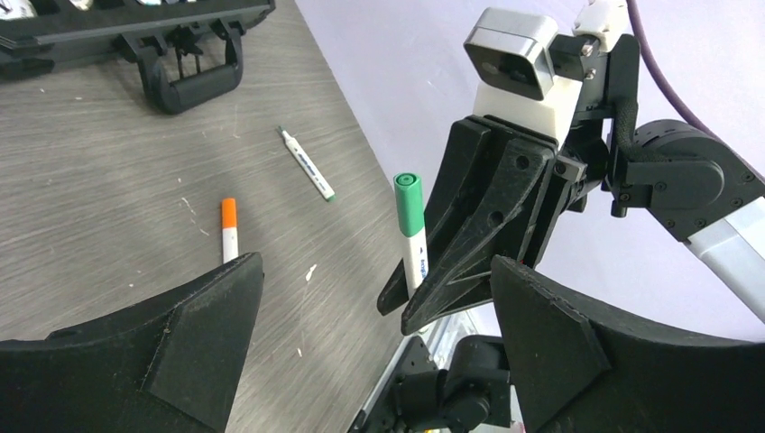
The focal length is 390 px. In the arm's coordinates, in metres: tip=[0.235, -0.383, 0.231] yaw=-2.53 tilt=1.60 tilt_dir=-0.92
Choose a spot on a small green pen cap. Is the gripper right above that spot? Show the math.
Small green pen cap: pixel (407, 184)
Spot straight below the gripper: (110, 384)
Offset right in the image: about 0.003 m
Offset up in the image: about 0.039 m
Image right, in the arm's axes = (cos(yaw), sin(yaw)) = (cos(-2.53), sin(-2.53)) = (-0.819, -0.574)
Image up, in the arm's axes = (-sin(yaw), cos(yaw)) = (0.574, -0.819)
Move = offset right * image right + offset up * image up = 0.003 * (-0.819, -0.574) + 0.039 * (0.574, -0.819) = (0.020, -0.034) m
Goal = tip + move = (0.235, -0.383) + (0.020, -0.034) = (0.255, -0.417) m
Length of the move = sqrt(0.020^2 + (-0.034)^2) = 0.039 m
Lined up (within 0.02 m)? 0.039 >= 0.02, so no
